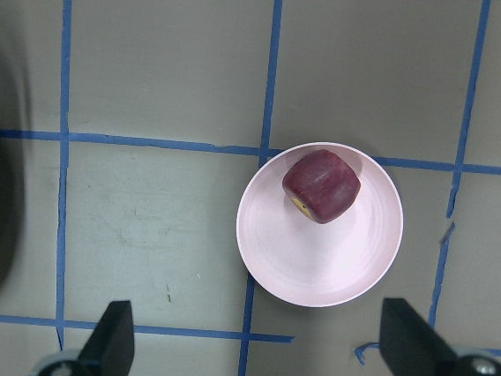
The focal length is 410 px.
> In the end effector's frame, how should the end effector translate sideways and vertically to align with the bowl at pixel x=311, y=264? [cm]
8.8 to the right, then 10.1 down
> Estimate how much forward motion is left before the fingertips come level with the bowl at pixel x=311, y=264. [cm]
34.6
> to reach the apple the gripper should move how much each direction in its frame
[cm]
8.1 to the right, then 0.9 up, then 27.8 forward
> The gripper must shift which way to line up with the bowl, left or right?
right
